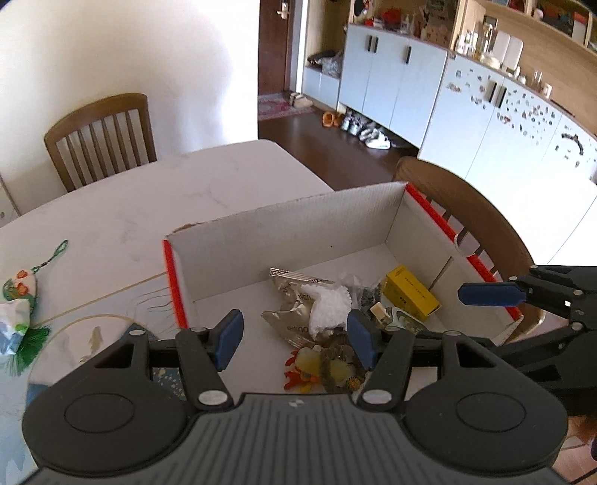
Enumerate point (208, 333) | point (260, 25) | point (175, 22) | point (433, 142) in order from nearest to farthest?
1. point (208, 333)
2. point (175, 22)
3. point (433, 142)
4. point (260, 25)

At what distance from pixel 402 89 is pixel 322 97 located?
104.4 centimetres

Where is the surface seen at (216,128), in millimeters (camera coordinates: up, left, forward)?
(569, 380, 1211)

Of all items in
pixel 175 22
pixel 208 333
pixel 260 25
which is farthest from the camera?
pixel 260 25

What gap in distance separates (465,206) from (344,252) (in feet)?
1.036

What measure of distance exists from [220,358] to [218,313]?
219 mm

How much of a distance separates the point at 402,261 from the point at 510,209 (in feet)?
5.281

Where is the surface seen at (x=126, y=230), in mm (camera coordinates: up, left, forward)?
(28, 265, 380)

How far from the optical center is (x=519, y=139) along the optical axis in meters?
1.137

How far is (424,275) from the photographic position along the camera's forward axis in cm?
32.5

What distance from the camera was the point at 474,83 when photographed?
122.6 cm

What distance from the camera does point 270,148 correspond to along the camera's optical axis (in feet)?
1.816

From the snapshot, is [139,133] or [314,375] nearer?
[314,375]

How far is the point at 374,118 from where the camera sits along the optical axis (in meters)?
2.116

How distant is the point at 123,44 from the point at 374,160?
1.857 meters

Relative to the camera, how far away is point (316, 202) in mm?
285

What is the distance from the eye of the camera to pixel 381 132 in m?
2.142

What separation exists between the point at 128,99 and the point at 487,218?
3.841ft

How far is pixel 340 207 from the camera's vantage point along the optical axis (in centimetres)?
30.3

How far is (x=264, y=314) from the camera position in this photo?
279mm

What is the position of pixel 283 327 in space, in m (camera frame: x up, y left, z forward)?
(-0.080, 0.012, 0.274)

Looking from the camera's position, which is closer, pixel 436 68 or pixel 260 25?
pixel 436 68

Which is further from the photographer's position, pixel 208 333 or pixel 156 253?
pixel 156 253
